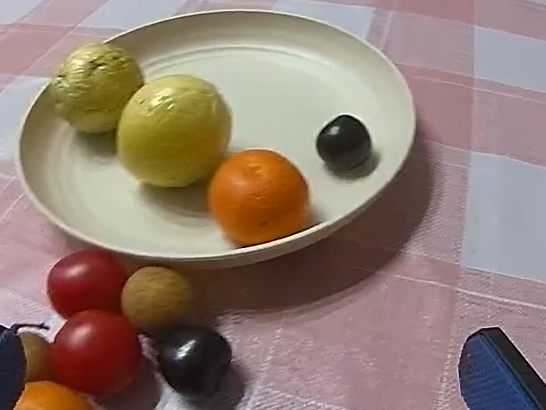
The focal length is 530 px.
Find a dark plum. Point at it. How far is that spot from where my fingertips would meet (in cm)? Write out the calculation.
Where the fingertips would meet: pixel (248, 334), depth ≈ 12.9 cm
Dark plum: pixel (344, 143), depth ≈ 23.5 cm
Forward = object depth − fingertip depth = 23.5 − 12.9 = 10.6 cm
Right of the fingertips ≈ 4.4 cm
Down from the fingertips ≈ -5.7 cm
Distance = √(forward² + right² + down²) = √(10.6² + 4.4² + (-5.7)²) = 12.8 cm
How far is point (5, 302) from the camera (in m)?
0.210
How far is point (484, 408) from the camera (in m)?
0.097
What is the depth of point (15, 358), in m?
0.106
